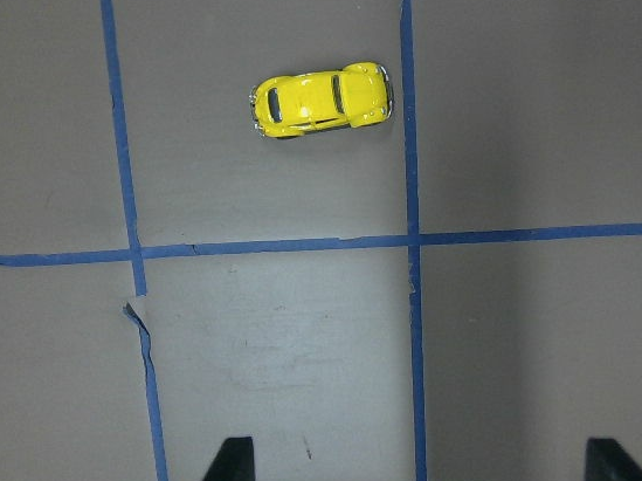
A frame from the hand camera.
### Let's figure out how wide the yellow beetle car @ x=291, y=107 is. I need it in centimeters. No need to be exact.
4 cm

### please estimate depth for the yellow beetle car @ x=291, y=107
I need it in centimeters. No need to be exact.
42 cm

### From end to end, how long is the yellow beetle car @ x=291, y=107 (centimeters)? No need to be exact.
11 cm

